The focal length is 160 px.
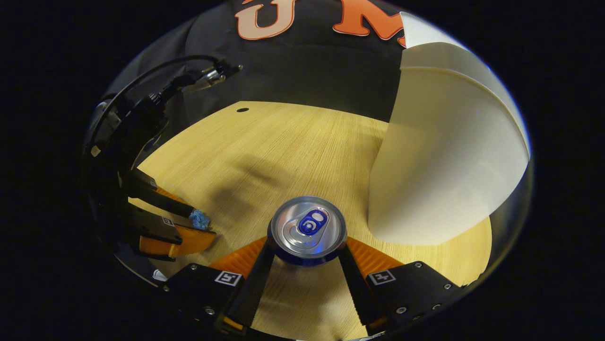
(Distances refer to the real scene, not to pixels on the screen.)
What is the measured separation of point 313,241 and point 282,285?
0.116m

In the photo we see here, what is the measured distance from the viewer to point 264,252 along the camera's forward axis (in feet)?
0.362

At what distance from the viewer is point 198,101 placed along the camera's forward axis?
490 mm

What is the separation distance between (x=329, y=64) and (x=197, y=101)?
59.4 centimetres

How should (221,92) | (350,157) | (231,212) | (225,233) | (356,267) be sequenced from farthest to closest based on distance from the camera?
(221,92), (350,157), (231,212), (225,233), (356,267)

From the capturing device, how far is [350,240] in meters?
0.130

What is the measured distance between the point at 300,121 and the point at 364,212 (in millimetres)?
378

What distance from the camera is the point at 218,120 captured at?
1.600 ft

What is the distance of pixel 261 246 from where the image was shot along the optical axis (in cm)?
12.0

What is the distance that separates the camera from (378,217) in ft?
0.594

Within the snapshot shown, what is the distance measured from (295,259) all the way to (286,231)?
2.6cm

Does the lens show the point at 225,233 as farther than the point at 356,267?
Yes

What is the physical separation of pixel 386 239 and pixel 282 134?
1.222 feet

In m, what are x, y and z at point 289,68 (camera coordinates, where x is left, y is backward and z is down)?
(0.053, -0.448, -0.468)

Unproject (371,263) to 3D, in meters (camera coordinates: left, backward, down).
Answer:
(-0.051, -0.086, 0.075)

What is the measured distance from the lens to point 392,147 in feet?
0.610

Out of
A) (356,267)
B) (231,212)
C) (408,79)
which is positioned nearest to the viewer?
(356,267)

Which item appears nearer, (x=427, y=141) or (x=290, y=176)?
(x=427, y=141)

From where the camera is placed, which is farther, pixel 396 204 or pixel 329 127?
pixel 329 127

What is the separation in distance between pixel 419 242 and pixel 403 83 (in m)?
0.275

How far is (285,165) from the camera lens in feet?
1.018

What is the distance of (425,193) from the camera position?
0.110 metres

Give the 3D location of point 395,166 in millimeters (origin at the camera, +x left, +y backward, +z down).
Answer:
(-114, -163, -11)
